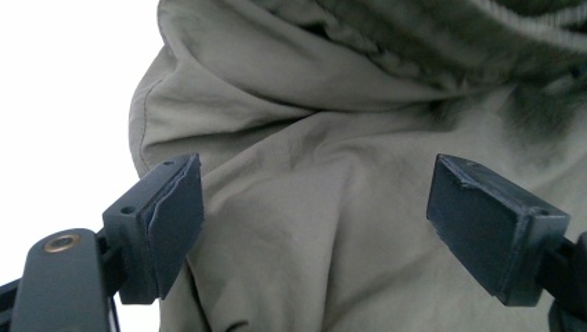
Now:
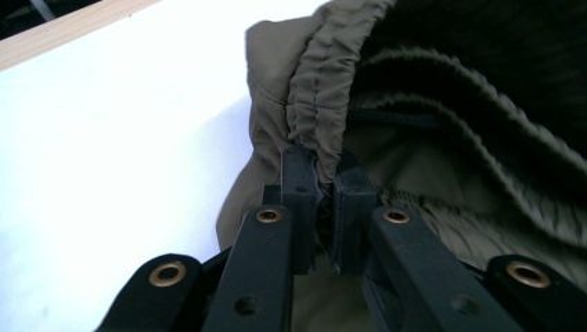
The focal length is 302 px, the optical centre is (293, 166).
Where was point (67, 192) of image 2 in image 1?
out of view
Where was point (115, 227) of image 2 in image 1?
[9, 145]
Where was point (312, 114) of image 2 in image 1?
moved
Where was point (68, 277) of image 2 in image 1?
out of view
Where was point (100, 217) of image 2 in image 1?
out of view
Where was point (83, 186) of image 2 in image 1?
out of view
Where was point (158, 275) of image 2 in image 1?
on the gripper
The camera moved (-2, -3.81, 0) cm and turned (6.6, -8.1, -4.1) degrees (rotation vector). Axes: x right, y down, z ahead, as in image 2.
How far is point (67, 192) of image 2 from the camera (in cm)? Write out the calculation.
In image 1: out of view, so can't triangulate
Depth by eye ~ 19.2 cm
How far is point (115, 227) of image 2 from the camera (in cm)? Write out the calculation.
In image 1: (9, 145)
Lens distortion: small
Without the rotation = (9, 145) rotated by (-6.6, 8.1, 4.1) degrees = (82, 164)
Shift in y = 164 - 227 = -63 px
Pixels from centre = 164 - 166 = -2 px
Depth = (focal length * move down - pixels from centre * move ahead) / shift = (302 * (-3.81) - (-2) * 0) / (-63) = (-1150.62 - 0) / (-63) = -1150.62 / (-63) = 18.3 cm
